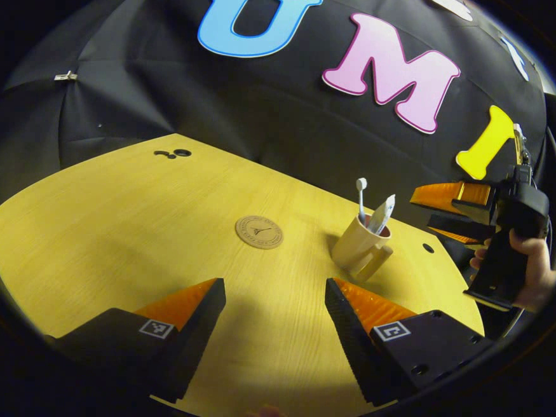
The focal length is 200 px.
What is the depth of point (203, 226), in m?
0.32
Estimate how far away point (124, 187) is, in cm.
31.6
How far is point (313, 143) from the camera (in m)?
0.56
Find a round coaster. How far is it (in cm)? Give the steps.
Location: (257, 230)
Edge pixels: (237, 221), (280, 242)
Size in the image = √((280 − 237)² + (242 − 221)²) = 48 px
Actual size ≈ 8.8 cm
Depth = focal length × actual size ÷ size in the image = 200 × 8.8 ÷ 48 = 36.7 cm
